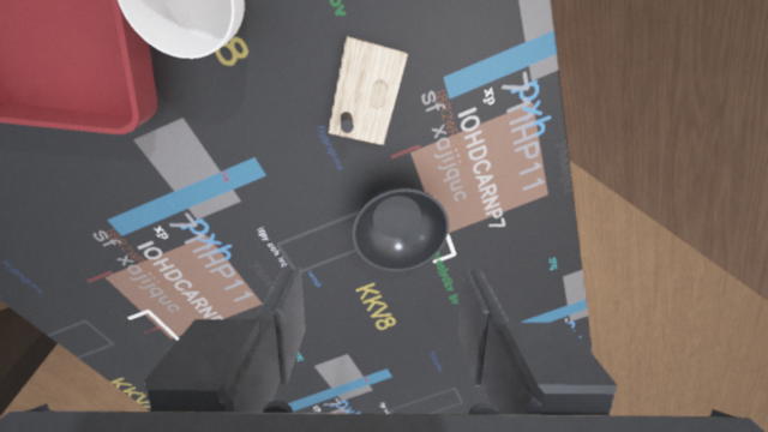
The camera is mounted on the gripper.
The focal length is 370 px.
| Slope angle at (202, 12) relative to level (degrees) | 0 |
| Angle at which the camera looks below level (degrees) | 58 |
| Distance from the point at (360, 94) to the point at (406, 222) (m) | 0.158 |
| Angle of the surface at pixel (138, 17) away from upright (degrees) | 2 |
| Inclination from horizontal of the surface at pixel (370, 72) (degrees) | 1 |
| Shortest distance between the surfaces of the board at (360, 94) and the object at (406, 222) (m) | 0.046 |
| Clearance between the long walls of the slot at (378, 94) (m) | 0.015 |
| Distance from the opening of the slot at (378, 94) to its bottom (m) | 0.005 |
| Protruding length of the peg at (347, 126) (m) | 0.029 |
